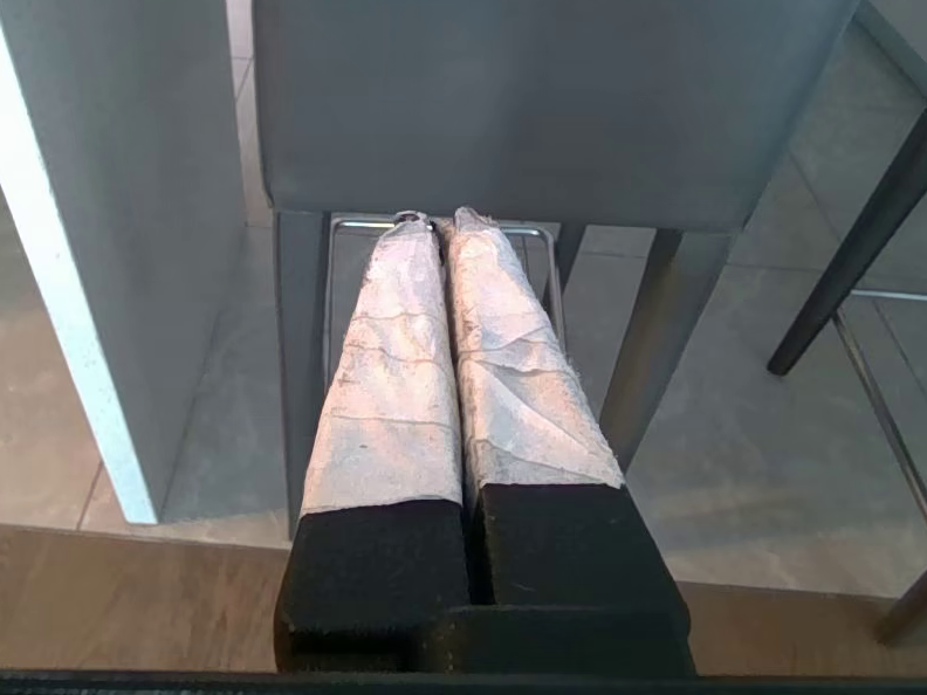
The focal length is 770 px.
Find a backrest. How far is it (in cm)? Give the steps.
Location: (553, 20)
Endpoints: (254, 41), (833, 41)
Apparent size = 833 − 254 = 579 px
Physical size ≈ 35.3 cm
Depth = focal length × physical size / apparent size = 770 × 35.3 / 579 = 46.9 cm
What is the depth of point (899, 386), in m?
1.141
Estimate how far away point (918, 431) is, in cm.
108.2
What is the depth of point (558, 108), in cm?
49.7
